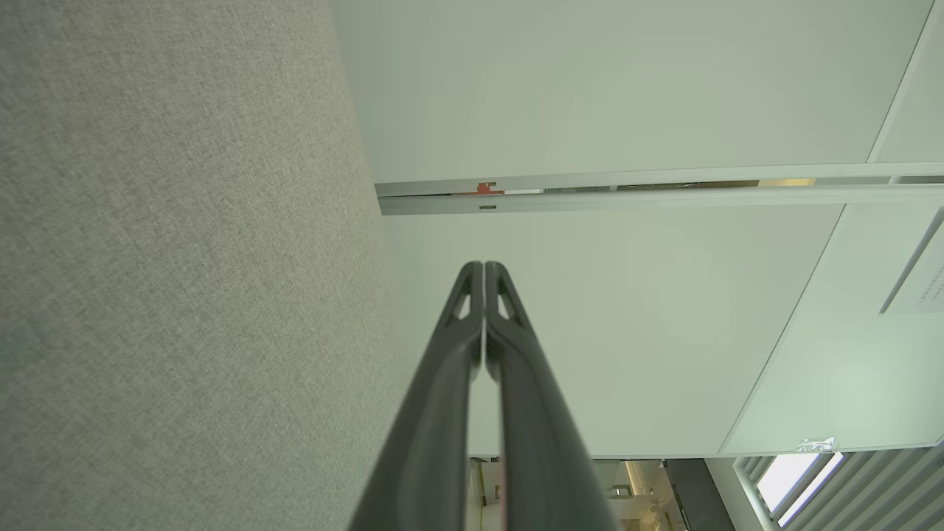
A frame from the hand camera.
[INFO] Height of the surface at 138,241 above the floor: 0.000m
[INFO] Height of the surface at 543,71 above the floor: 0.203m
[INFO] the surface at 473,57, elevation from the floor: 0.085m
